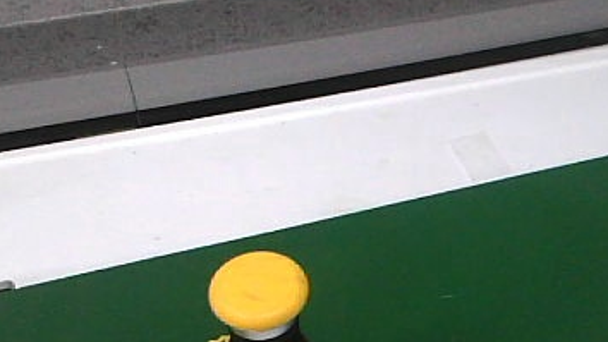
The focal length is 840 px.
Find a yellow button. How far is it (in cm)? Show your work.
Location: (260, 289)
Opposite edges: (210, 291), (308, 291)
Span in pixels = 308 - 210 = 98 px
Real span ≈ 3.8 cm
Depth = focal length × real span / span in pixels = 840 × 3.8 / 98 = 32.6 cm
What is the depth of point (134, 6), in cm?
53.8
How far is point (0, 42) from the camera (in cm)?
53.3
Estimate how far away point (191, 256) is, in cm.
42.7
